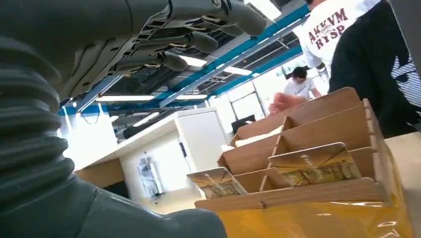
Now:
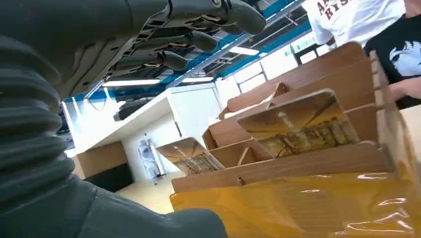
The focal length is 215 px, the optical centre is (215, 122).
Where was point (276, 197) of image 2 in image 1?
[294, 218]
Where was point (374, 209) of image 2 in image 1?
[374, 230]
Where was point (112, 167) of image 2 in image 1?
[110, 184]
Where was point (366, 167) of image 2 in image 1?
[366, 197]
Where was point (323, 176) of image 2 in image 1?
[334, 203]
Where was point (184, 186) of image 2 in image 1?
[207, 208]
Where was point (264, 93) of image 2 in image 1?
[272, 125]
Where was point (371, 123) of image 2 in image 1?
[368, 161]
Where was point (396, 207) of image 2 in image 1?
[390, 228]
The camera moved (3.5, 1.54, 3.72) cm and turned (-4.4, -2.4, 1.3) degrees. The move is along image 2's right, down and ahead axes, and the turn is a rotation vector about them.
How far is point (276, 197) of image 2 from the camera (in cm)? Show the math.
In image 1: (294, 218)
Lens distortion: small
With the camera's turn undone = (294, 218) rotated by (4.4, 2.4, -1.3) degrees = (304, 198)
Shift in x = 304 - 276 = 28 px
Pixels from centre = 304 - 215 = 89 px
Depth = (focal length * move right - pixels from centre * move ahead) / shift = (215 * 3.5 - 89 * 3.72) / 28 = (752.5 - 331.08) / 28 = 421.42 / 28 = 15.1 cm
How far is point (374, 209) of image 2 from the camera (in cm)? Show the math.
In image 1: (374, 230)
Lens distortion: small
With the camera's turn undone = (374, 230) rotated by (4.4, 2.4, -1.3) degrees = (385, 209)
Shift in x = 385 - 374 = 11 px
Pixels from centre = 385 - 215 = 170 px
Depth = (focal length * move right - pixels from centre * move ahead) / shift = (215 * 3.5 - 170 * 3.72) / 11 = (752.5 - 632.4) / 11 = 120.1 / 11 = 10.9 cm
